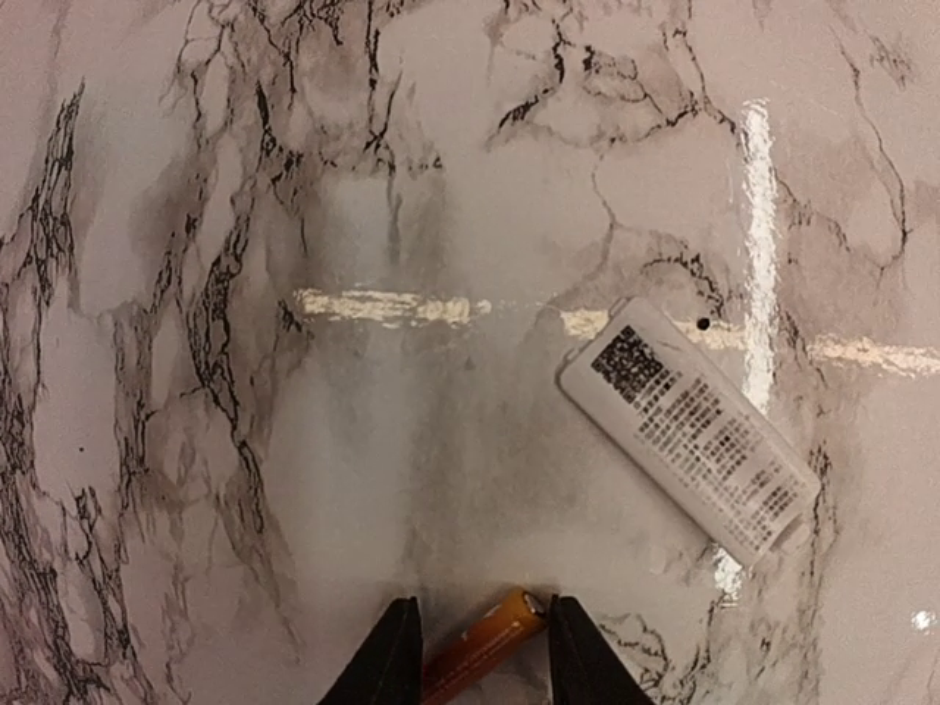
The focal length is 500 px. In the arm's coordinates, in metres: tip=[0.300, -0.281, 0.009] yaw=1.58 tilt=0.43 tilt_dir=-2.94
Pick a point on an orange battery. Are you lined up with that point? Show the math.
Orange battery: at (485, 638)
Going straight down, the gripper lands at: (484, 620)
Gap right in the picture ≈ 0.000 m
Gap up in the picture ≈ -0.002 m
Picture right, in the arm's axes = (cos(yaw), sin(yaw)) = (cos(1.58), sin(1.58)) = (-0.009, 1.000)
Picture up, in the arm's axes = (-sin(yaw), cos(yaw)) = (-1.000, -0.009)
Move = gap right × picture right + gap up × picture up = 0.000 × (-0.009, 1.000) + (-0.002) × (-1.000, -0.009) = (0.002, 0.000) m
New position = tip + move = (0.300, -0.281) + (0.002, 0.000) = (0.302, -0.281) m
Length of the move = √(0.002² + 0.000²) = 0.002 m
Lined up (within 0.02 m)? 0.002 < 0.02, so yes
